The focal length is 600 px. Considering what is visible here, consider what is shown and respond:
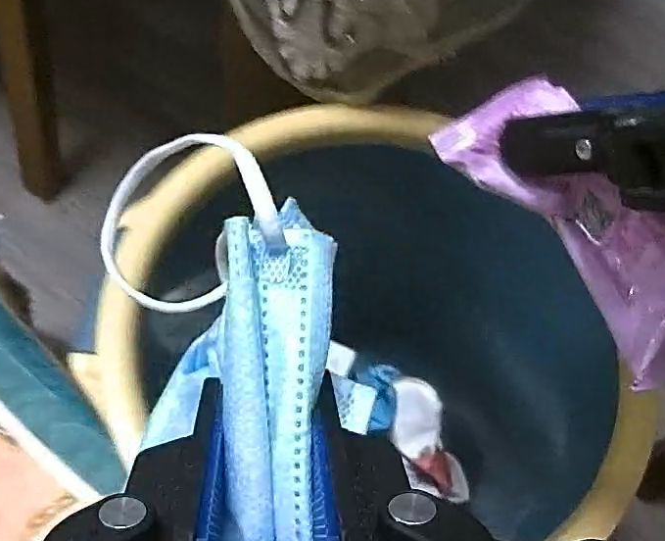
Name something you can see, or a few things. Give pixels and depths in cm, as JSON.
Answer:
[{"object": "folded blue face mask", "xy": [275, 385], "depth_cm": 11.3}, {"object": "yellow-rimmed trash bin", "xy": [114, 346], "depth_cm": 23.2}]

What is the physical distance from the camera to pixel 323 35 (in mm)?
282

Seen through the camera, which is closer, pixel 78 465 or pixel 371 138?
pixel 78 465

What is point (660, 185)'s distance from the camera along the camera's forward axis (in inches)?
4.30

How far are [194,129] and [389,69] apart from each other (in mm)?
412

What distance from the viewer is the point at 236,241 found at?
0.411 feet

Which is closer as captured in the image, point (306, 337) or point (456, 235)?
point (306, 337)

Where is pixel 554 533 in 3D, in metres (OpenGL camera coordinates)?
(0.095, -0.110, -0.225)

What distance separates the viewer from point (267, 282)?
4.83 inches

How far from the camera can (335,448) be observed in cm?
9.5

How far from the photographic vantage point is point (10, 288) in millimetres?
328

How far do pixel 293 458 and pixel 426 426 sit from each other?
0.318 meters

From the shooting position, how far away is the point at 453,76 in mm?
771

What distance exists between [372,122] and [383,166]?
1.17 inches

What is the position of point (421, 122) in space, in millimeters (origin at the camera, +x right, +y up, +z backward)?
(50, 81, -324)

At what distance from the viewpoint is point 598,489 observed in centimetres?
23.3

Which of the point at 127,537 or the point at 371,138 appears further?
the point at 371,138

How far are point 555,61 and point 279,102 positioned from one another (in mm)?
642
